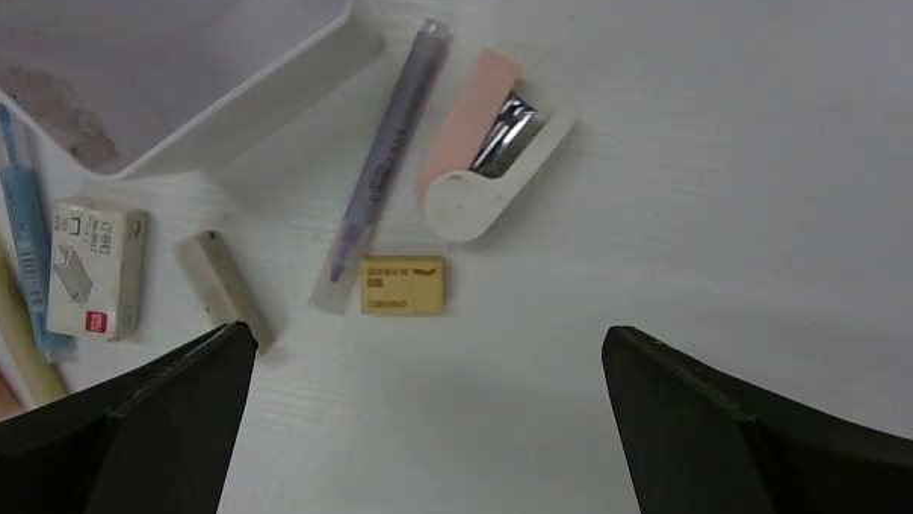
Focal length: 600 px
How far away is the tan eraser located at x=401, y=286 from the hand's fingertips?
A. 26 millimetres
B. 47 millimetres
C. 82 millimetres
C
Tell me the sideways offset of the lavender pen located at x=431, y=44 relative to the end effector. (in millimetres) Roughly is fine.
2 millimetres to the right
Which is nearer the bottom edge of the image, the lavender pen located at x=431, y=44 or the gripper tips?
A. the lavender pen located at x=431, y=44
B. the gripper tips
B
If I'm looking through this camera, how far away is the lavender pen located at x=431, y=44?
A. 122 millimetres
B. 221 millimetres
B
